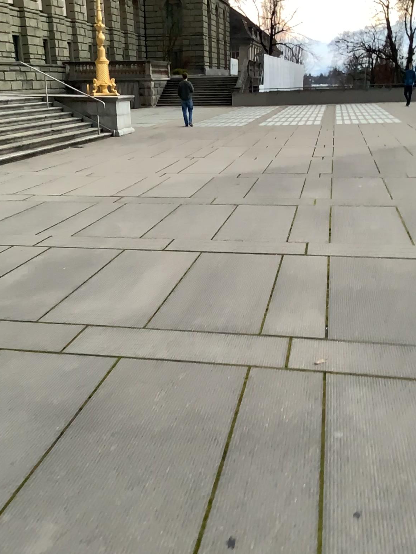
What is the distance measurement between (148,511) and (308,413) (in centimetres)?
92

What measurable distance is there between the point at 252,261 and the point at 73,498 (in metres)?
2.99

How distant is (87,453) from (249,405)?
2.58ft

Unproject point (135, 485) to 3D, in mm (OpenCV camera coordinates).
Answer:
(-279, 799, 2217)

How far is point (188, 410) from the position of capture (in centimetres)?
270

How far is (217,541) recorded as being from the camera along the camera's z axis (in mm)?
1943

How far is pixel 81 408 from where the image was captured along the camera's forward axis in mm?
2742

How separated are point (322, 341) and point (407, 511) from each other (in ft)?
4.61

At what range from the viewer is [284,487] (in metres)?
2.19

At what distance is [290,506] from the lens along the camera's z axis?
2.09 meters

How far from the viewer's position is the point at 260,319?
3701mm

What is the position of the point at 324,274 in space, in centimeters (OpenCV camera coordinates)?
(93, -2, 451)

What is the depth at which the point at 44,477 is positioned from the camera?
7.46ft

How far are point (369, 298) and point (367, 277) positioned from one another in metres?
0.46

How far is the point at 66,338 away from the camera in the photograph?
3490 mm

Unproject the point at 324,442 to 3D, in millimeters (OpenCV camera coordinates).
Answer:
(497, 705, 2445)

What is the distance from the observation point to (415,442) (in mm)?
2429

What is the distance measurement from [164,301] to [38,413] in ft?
4.94
